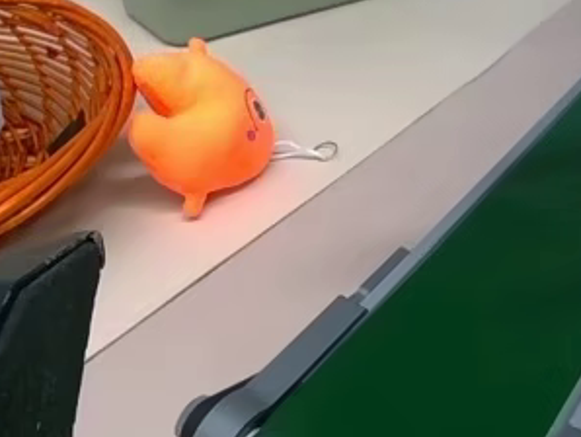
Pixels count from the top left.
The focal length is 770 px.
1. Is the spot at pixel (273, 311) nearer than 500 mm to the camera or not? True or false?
True
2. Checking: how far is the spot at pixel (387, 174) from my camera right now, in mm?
About 490 mm
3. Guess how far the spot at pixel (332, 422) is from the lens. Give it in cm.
About 25.7 cm
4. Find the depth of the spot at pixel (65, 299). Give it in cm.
About 9.0 cm
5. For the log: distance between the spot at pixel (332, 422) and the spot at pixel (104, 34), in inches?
About 11.7 in
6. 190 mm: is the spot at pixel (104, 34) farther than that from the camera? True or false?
True
